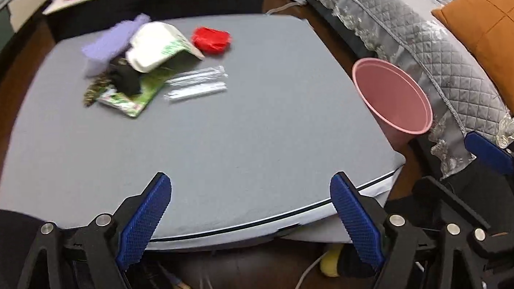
Can you tell whether the red crumpled wrapper at [212, 40] is broader than 17 cm? -> Nope
In terms of distance to the camera, which is greater: the purple wrapper at [109, 46] or the pink bin at [393, 100]? -> That's the pink bin.
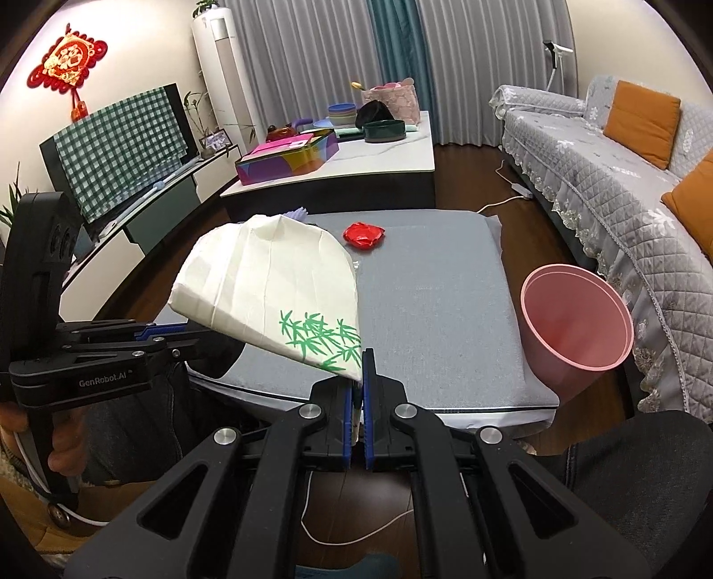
Can you tell whether the red wrapper at [364, 234] is broader than 17 cm? -> Nope
In terms of distance to the camera, which is greater: the cream paper bag at [267, 285] or the pink bin at [574, 324]? -> That's the pink bin.
